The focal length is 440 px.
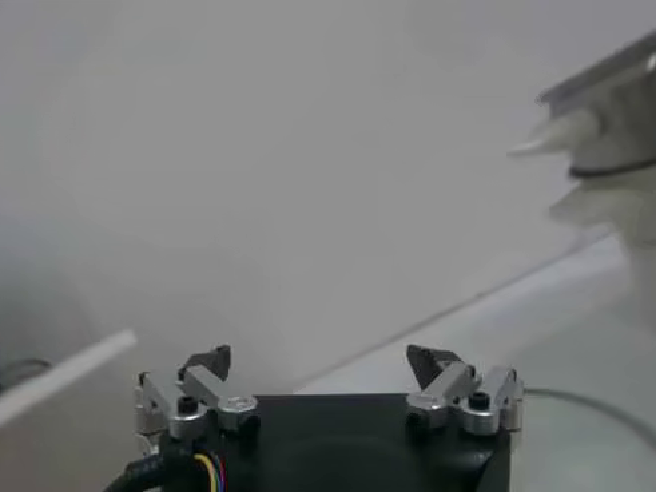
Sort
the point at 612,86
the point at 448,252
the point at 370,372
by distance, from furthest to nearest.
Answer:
the point at 448,252, the point at 370,372, the point at 612,86

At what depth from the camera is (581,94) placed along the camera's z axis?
30.8cm

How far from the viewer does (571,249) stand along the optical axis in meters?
0.65

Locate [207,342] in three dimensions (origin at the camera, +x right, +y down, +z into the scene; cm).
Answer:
(-19.3, 15.5, 68.9)

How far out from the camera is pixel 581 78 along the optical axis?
302 millimetres

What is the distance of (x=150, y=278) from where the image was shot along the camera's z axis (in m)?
0.68

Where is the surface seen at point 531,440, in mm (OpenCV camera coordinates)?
(149, 143, 331)

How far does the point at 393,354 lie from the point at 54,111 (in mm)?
634

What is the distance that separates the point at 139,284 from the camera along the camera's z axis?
0.69 m

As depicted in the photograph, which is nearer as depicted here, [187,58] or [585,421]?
[585,421]

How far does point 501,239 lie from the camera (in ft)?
2.15

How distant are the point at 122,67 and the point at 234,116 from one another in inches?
7.40

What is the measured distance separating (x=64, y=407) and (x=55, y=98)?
0.51 meters

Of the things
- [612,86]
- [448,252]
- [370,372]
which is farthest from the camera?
[448,252]

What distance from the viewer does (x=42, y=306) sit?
0.70 metres

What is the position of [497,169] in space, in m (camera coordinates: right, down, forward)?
(0.241, -0.109, 0.646)

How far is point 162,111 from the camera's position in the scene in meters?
0.65

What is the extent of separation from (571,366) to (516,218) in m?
0.30

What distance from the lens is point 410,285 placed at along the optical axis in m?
0.67

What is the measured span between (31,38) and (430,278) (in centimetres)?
70.8
